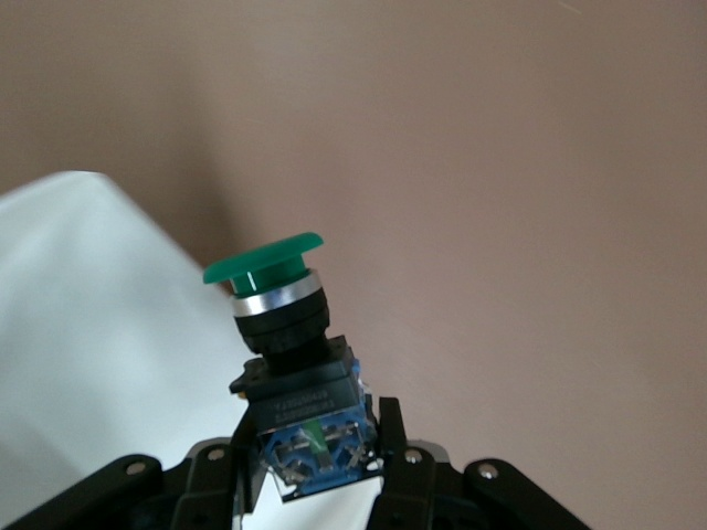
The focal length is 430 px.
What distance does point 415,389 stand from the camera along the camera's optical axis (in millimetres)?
362

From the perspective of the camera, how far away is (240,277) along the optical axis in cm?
12.6

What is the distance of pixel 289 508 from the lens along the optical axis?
0.27 meters

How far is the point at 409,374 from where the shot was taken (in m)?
0.36

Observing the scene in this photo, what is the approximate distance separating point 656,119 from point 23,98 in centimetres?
55.0

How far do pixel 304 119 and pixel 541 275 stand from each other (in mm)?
248

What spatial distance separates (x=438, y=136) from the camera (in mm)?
373

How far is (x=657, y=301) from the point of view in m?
0.39

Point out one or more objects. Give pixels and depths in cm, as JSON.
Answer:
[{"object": "button", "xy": [282, 319], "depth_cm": 12.4}, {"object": "drawer", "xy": [101, 331], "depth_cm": 25.8}]

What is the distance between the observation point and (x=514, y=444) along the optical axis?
1.217 ft

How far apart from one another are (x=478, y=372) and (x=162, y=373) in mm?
251

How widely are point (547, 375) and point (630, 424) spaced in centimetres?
9.3

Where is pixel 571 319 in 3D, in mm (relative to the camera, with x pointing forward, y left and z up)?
(382, -194, -48)

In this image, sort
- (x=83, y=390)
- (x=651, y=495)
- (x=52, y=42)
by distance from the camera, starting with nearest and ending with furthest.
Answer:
(x=83, y=390), (x=52, y=42), (x=651, y=495)

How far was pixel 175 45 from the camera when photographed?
13.73 inches

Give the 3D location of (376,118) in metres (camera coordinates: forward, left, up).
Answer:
(0.368, -0.017, 0.128)

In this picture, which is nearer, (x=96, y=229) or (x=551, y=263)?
(x=96, y=229)

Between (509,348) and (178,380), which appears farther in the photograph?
(509,348)
